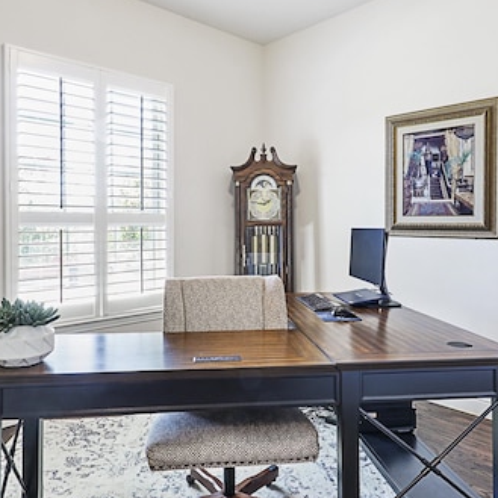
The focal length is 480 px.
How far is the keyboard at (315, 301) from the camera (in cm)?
272.5
